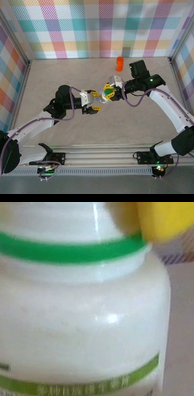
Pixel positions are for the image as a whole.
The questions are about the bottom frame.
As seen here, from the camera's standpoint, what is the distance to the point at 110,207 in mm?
70

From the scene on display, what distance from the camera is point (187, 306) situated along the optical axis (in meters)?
0.562

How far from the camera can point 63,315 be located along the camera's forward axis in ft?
0.249

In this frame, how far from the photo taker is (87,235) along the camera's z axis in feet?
0.233

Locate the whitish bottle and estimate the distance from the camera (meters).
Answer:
(67, 355), 0.079 meters

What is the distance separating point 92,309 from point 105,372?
0.048 ft

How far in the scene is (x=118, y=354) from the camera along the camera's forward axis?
81mm

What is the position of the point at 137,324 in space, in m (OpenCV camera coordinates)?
(0.008, 0.005, 0.080)

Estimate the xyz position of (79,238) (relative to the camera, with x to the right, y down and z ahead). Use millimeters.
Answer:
(-3, -11, 71)

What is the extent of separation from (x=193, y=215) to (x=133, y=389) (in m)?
0.040

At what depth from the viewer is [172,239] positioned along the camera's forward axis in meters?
0.721

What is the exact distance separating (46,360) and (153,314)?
0.079ft

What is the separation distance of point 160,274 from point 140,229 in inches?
0.55

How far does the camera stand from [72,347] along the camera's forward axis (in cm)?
7.8

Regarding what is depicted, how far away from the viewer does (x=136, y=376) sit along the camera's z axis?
86 millimetres
